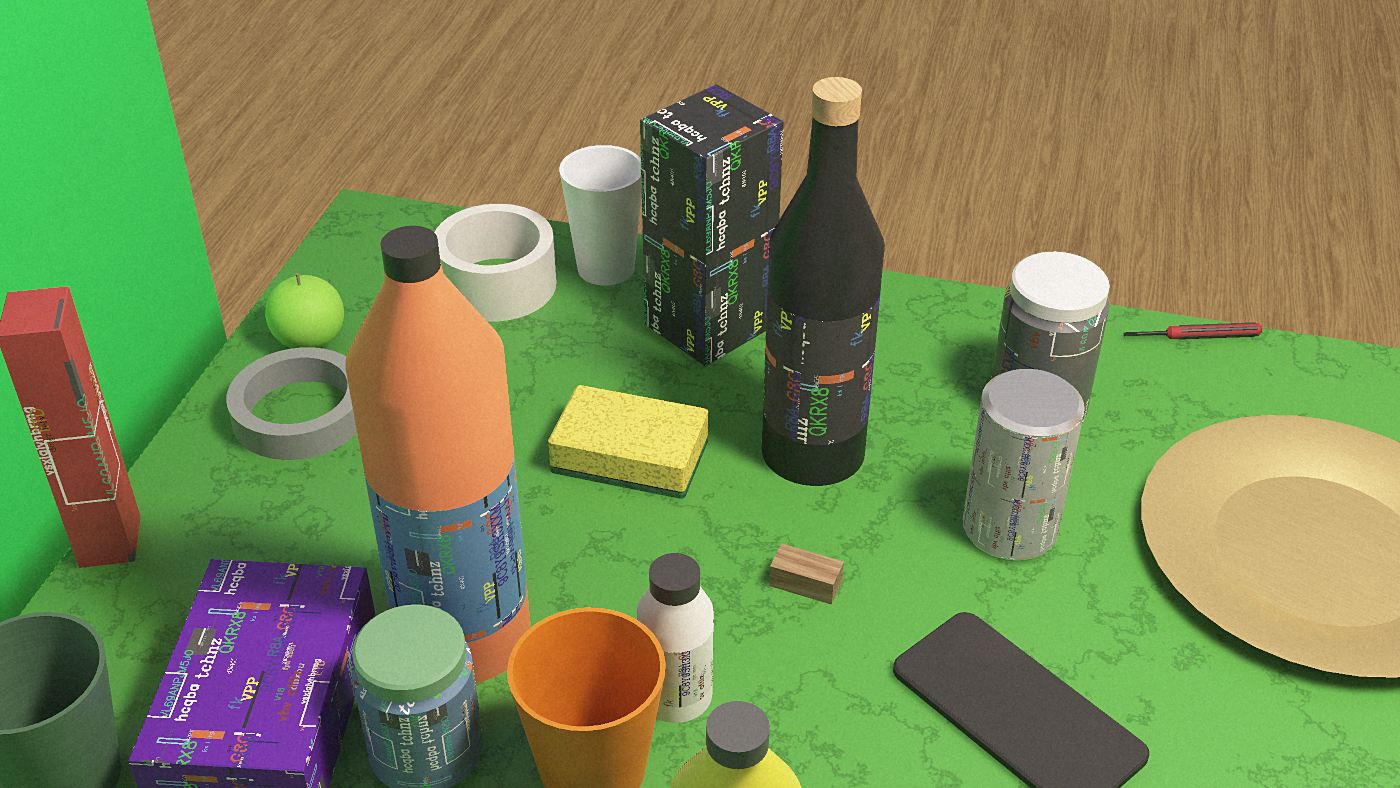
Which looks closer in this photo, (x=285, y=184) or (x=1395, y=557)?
(x=1395, y=557)

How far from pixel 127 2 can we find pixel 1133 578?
0.934 m

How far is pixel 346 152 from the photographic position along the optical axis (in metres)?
3.251

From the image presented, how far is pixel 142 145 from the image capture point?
141.9 centimetres

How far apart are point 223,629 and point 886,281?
0.620m

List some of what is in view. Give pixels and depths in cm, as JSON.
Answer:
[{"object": "cup", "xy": [603, 211], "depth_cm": 128.5}, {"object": "box", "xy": [70, 424], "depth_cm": 101.9}]

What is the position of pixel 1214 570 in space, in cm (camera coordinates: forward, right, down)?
(109.0, 34.6, 11.9)

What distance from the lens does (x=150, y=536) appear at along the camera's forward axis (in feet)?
3.683

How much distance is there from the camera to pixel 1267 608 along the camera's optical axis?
1067mm

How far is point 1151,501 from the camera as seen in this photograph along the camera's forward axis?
1.130m

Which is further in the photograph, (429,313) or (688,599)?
(688,599)

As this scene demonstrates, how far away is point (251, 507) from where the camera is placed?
45.06 inches

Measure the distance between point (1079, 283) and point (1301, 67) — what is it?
8.771 ft

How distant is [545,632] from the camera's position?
942mm

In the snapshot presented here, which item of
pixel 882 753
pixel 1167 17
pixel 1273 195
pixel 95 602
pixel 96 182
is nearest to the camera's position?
pixel 882 753

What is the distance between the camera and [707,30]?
3640 mm

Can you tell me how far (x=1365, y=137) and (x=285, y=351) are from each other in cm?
270.6

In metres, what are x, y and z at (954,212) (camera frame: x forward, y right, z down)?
(3.097, 0.486, -0.347)
